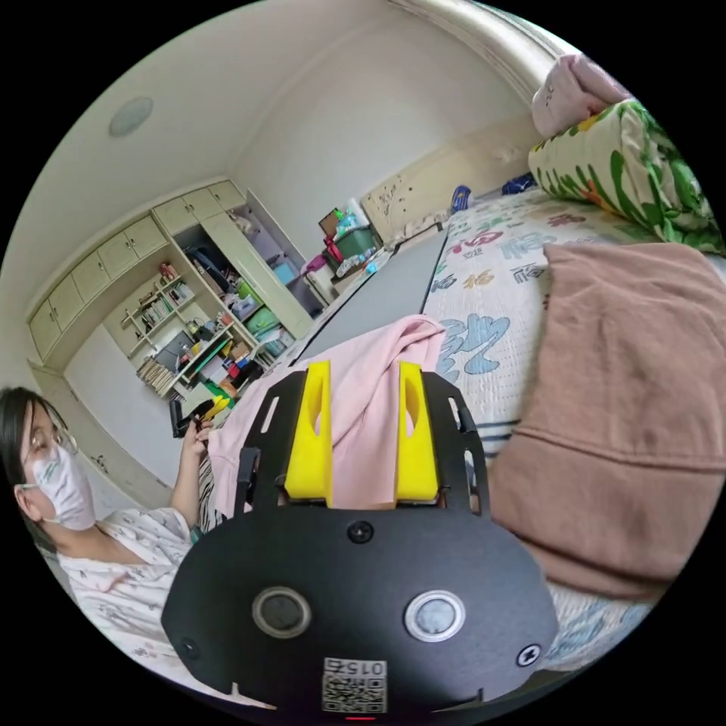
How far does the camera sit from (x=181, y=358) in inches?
89.11

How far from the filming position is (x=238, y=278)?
2.855 meters

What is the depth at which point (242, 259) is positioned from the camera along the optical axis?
9.068 feet

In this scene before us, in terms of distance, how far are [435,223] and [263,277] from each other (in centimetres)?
261.7

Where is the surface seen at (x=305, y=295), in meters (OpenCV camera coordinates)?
(-1.013, -1.336, 3.734)

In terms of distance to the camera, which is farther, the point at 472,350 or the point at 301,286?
the point at 301,286

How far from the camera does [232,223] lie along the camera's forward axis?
103.18 inches

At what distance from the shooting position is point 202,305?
2733mm

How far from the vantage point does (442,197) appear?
1.793 m

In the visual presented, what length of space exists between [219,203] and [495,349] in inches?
167.16

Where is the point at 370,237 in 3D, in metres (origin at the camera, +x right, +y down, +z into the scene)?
(0.133, -1.702, 2.485)

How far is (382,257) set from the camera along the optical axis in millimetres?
1957

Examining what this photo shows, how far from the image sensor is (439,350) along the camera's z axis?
0.362 m

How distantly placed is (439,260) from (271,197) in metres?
3.409

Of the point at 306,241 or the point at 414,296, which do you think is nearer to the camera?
the point at 414,296

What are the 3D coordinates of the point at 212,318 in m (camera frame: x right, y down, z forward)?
(-2.380, -0.783, 2.881)

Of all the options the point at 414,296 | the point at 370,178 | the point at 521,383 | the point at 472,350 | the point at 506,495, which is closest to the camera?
the point at 506,495

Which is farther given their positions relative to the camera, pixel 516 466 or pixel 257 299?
pixel 257 299

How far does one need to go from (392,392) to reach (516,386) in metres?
0.171

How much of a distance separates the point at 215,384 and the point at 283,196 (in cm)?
301.0

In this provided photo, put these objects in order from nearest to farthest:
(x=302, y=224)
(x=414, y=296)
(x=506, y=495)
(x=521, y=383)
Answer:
(x=506, y=495) < (x=521, y=383) < (x=414, y=296) < (x=302, y=224)

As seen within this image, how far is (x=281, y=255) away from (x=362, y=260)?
1.948 metres

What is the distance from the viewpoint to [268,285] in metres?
3.060
